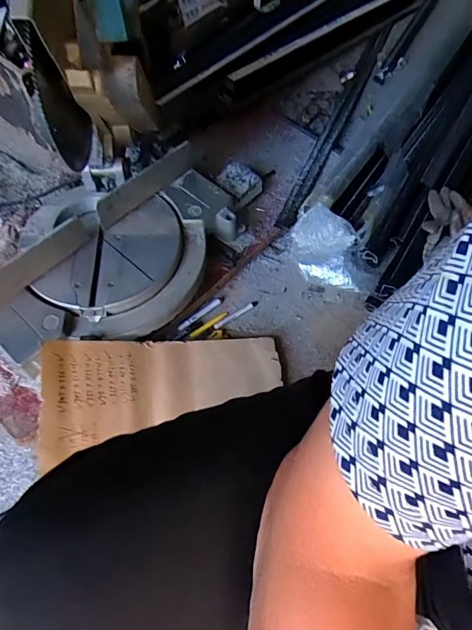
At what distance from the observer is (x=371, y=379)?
17.0 cm

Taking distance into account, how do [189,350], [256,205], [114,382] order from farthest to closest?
1. [256,205]
2. [189,350]
3. [114,382]

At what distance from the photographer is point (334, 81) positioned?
110.7cm

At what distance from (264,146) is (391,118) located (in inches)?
11.24

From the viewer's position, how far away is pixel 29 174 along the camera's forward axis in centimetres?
90.9

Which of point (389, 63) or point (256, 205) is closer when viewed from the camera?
point (256, 205)

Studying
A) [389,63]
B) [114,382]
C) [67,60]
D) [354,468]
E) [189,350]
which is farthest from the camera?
[389,63]

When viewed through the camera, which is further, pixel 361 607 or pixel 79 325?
pixel 79 325

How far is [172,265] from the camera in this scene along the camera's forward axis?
0.723 metres

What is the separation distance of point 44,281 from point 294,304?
17.89 inches

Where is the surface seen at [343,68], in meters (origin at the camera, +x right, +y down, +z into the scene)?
(0.304, -0.698, 1.171)

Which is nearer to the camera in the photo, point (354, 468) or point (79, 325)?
point (354, 468)

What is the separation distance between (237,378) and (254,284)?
0.207 meters

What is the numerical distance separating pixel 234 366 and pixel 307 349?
0.484 feet

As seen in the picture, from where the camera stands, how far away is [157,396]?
678 mm

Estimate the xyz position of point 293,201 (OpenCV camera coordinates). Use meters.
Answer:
(0.122, -0.241, 0.878)

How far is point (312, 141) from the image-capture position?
98.0 centimetres

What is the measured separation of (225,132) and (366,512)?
0.985 meters

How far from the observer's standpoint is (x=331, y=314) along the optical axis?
0.816 meters

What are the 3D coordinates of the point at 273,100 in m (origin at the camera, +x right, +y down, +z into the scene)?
(0.096, -0.549, 1.061)

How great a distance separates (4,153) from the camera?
3.082 feet

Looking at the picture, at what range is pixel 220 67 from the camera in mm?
951

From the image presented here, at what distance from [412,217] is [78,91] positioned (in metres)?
0.676
